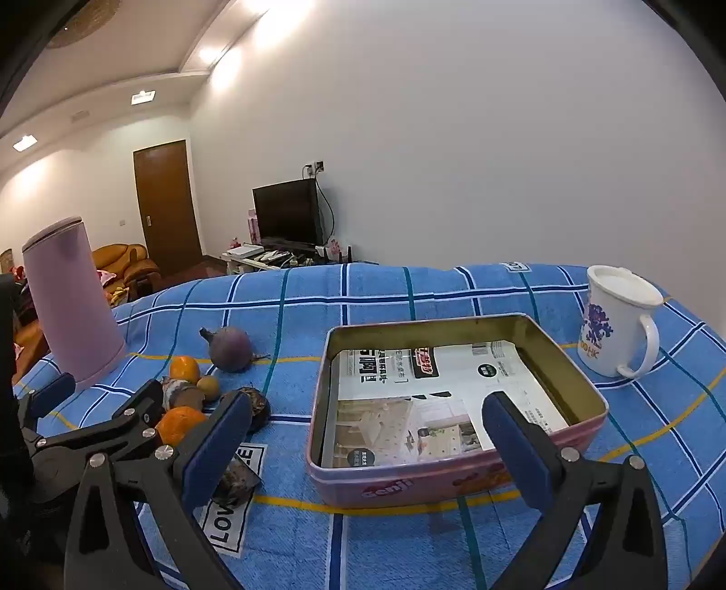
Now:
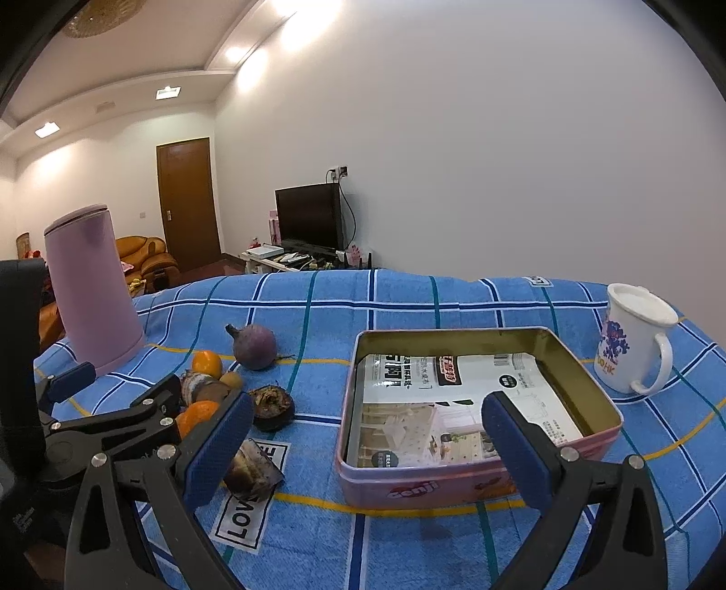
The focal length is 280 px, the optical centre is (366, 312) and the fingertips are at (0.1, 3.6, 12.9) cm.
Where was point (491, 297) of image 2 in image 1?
[466, 285]
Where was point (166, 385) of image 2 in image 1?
[146, 393]
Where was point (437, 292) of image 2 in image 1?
[410, 283]
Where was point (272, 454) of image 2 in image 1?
[250, 456]
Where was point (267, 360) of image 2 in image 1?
[242, 361]
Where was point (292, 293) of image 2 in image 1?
[266, 293]
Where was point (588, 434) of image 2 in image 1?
[574, 422]
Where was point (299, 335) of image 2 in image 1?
[274, 334]
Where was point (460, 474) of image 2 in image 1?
[439, 470]
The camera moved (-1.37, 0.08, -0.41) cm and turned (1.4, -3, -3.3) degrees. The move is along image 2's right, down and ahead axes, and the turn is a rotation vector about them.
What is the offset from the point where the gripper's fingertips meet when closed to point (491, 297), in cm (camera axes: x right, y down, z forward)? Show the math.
In image 1: (466, 285)
Lens distortion: small
Without the rotation = (466, 285) rotated by (-1.4, 3, 3.3) degrees = (484, 298)
Shift in x = 484 - 491 = -7 px, too small to triangulate
Depth by eye ~ 31.5 cm
Right of the camera ~ 15.2 cm
Down from the camera ~ -1.9 cm
From the fingertips = (right, down, depth) - fingertips = (15.2, -1.9, 31.5) - (0.1, 3.6, 12.9) = (15.1, -5.5, 18.6) cm
Would the fingertips close on that exact spot? no
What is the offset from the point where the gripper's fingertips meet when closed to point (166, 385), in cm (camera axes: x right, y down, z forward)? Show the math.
In image 1: (146, 393)
Lens distortion: too large to triangulate
Depth by eye ~ 14.0 cm
Right of the camera ~ -12.8 cm
Down from the camera ~ 4.6 cm
From the fingertips = (right, down, depth) - fingertips = (-12.8, 4.6, 14.0) - (0.1, 3.6, 12.9) = (-12.9, 1.0, 1.1) cm
Would the fingertips close on that exact spot? no
